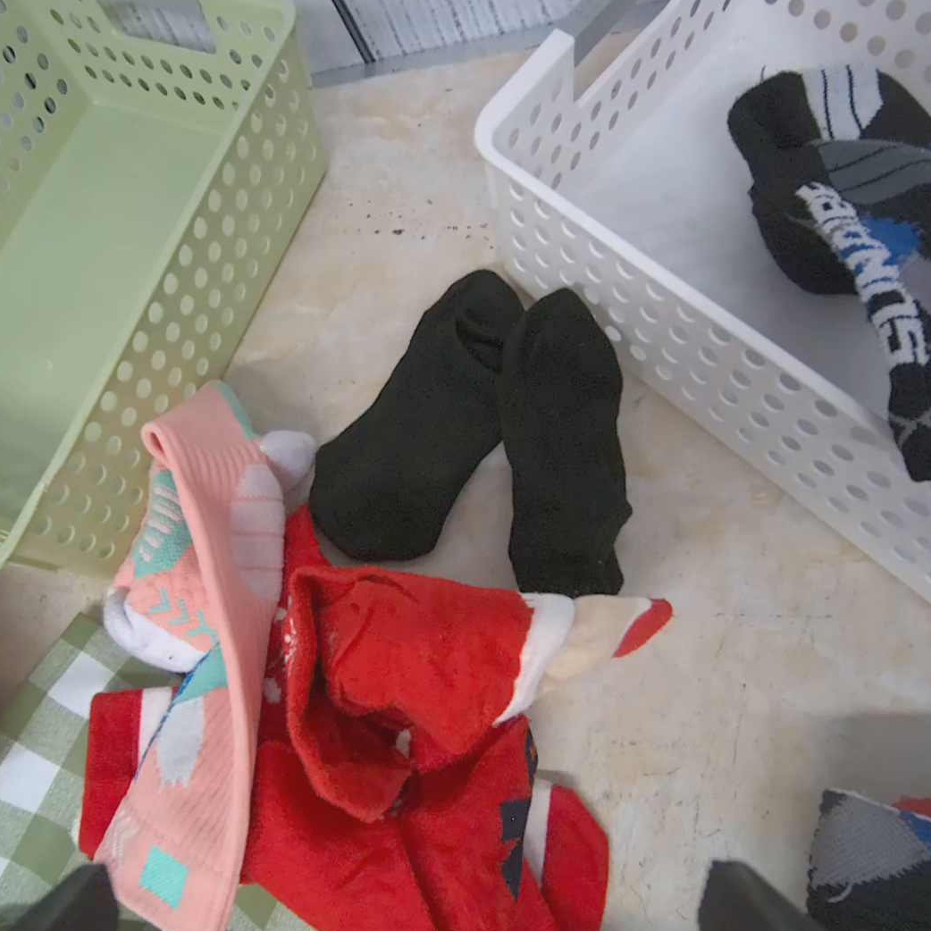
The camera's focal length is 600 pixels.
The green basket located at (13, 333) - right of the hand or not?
Nope.
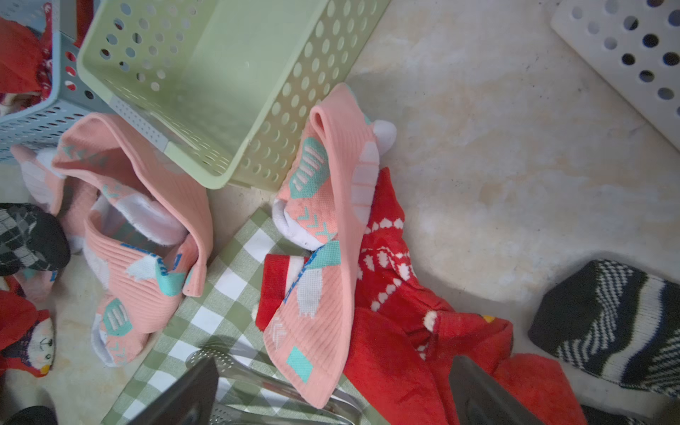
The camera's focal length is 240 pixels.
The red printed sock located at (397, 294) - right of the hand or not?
Yep.
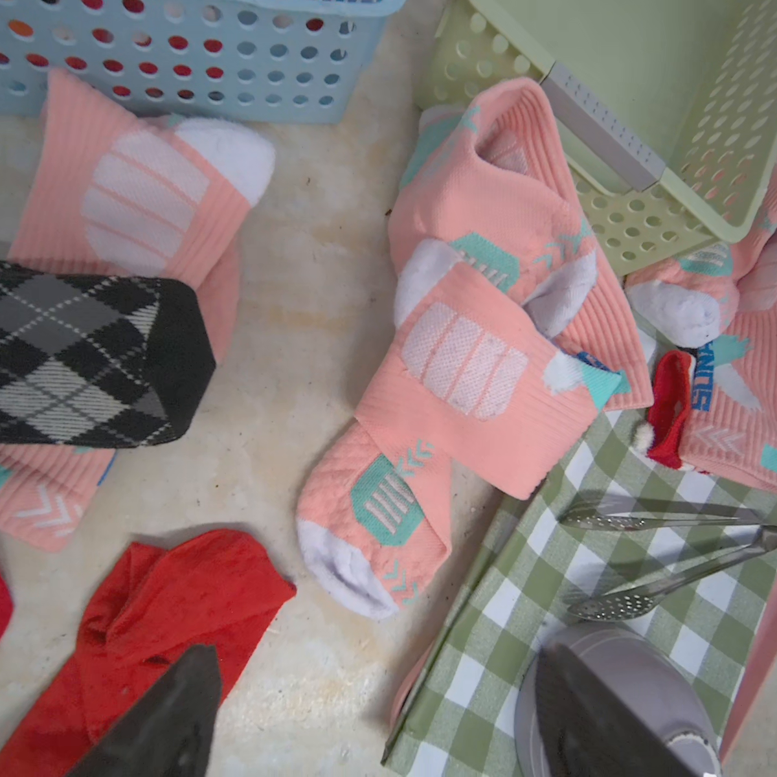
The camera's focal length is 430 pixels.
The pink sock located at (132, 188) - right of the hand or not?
Nope.
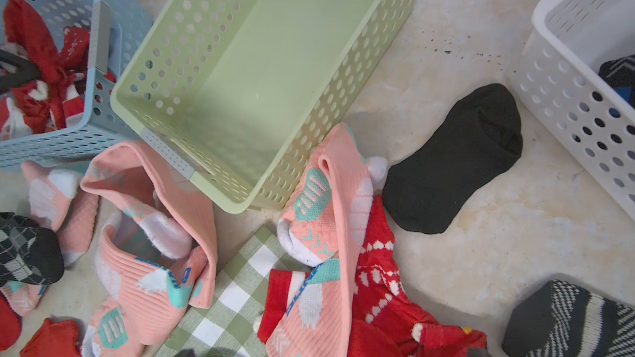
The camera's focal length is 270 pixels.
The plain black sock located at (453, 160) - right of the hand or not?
Yep.
